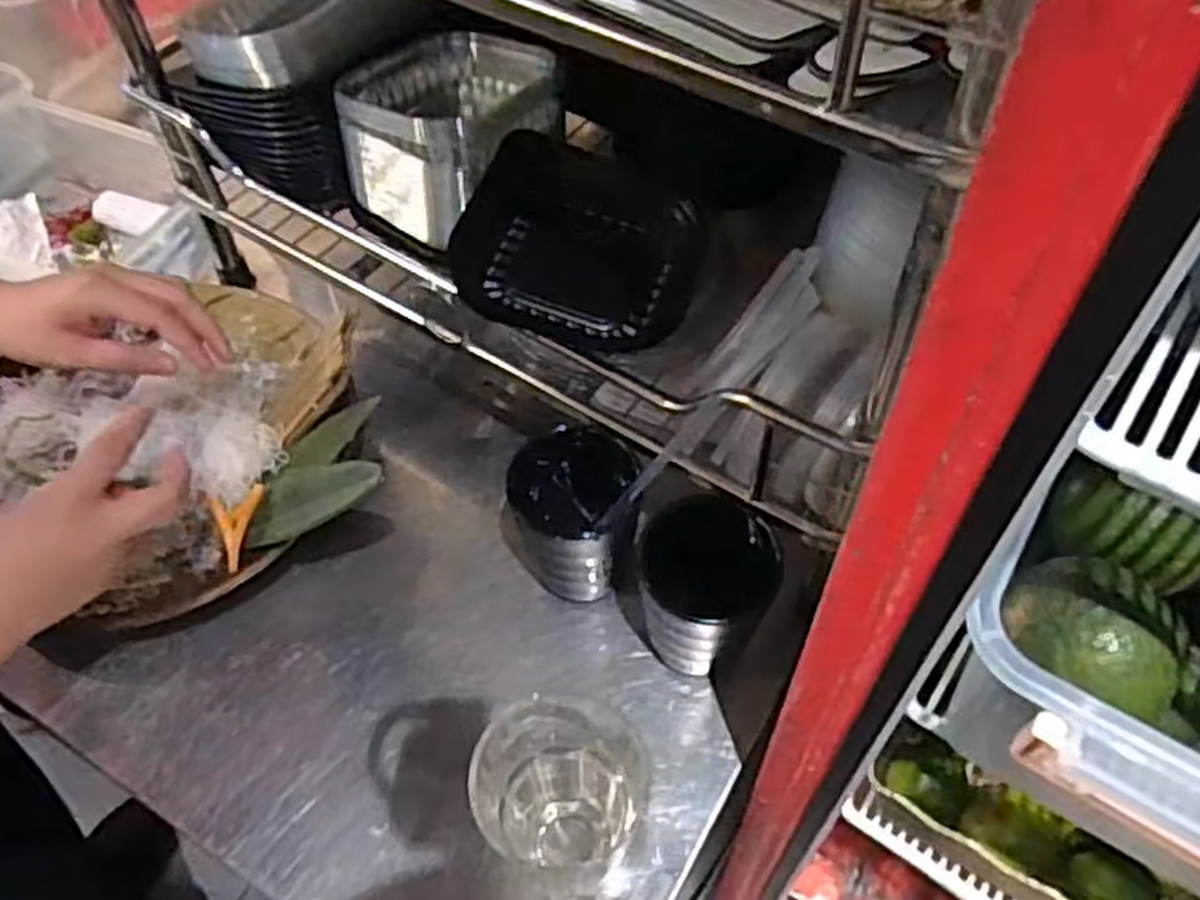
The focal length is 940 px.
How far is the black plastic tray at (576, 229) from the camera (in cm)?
56.3
